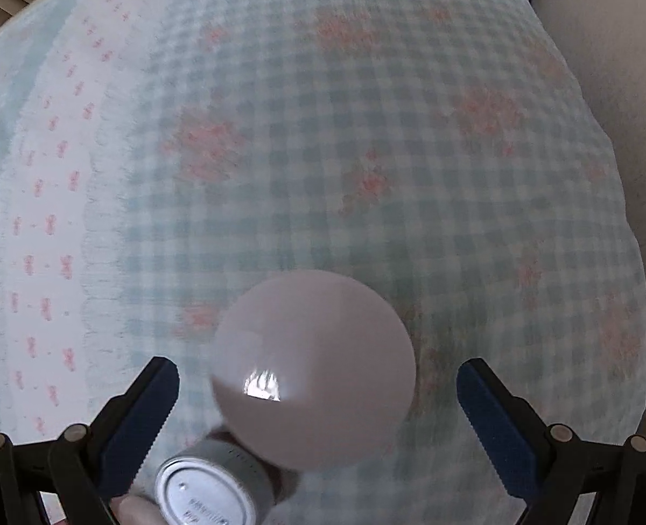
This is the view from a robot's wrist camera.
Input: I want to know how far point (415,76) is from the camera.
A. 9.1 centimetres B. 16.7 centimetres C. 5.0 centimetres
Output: B. 16.7 centimetres
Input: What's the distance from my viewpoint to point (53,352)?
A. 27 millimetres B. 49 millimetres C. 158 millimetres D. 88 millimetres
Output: C. 158 millimetres
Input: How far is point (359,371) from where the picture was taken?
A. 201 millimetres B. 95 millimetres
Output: B. 95 millimetres
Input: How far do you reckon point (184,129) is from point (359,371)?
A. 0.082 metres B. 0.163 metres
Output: B. 0.163 metres
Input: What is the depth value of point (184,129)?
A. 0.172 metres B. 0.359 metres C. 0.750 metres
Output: A. 0.172 metres
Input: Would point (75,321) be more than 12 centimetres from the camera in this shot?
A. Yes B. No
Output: A. Yes
